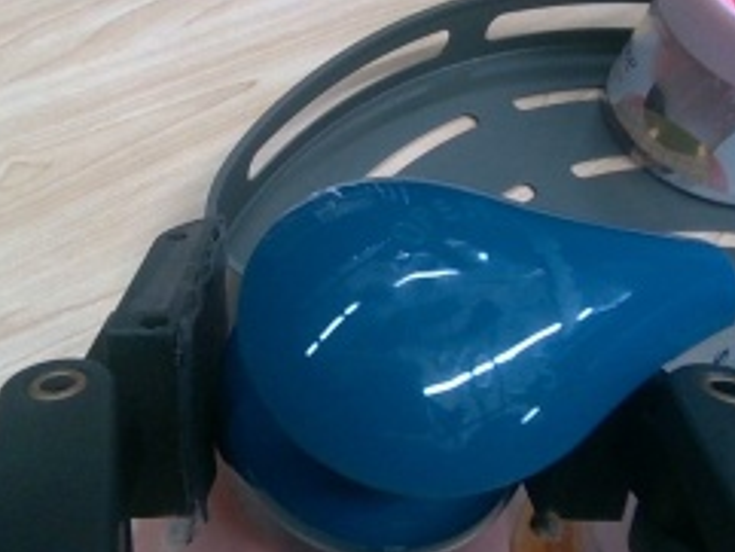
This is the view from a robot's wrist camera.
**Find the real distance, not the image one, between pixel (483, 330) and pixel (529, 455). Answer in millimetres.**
14 mm

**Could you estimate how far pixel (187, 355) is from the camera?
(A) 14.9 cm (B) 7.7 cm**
(B)

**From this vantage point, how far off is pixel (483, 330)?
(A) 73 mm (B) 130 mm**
(A)

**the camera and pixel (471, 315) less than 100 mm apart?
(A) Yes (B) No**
(A)

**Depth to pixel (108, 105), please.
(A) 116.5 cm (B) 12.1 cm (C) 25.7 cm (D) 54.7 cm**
(C)

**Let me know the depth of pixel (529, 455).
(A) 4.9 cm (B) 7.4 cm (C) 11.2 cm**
(B)

